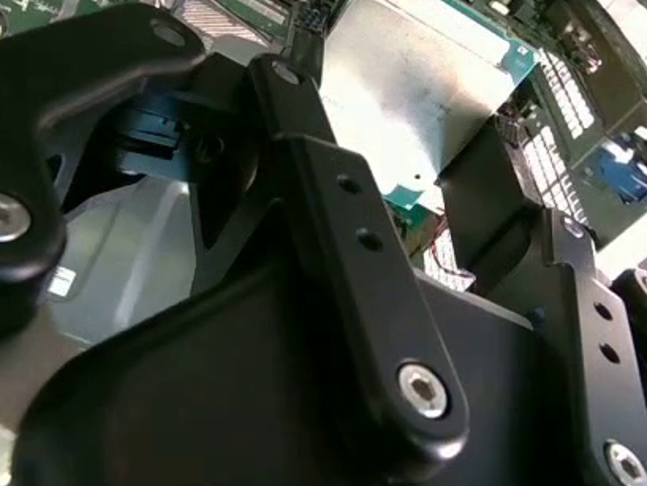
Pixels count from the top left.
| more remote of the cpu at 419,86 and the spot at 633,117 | the spot at 633,117 |
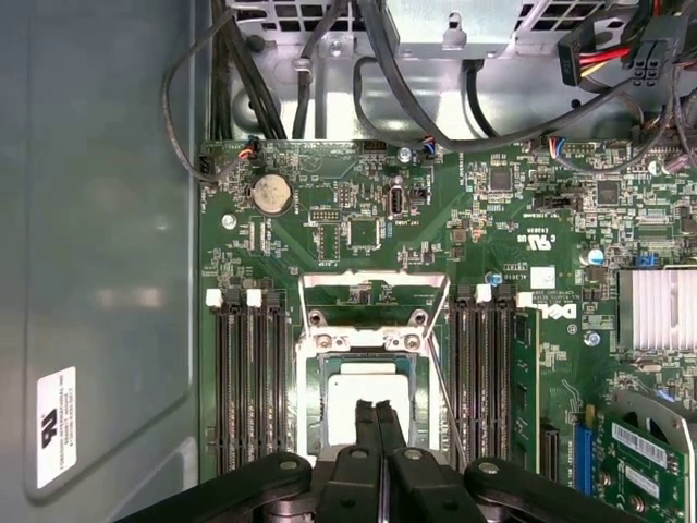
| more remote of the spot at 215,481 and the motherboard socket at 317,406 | the motherboard socket at 317,406 |
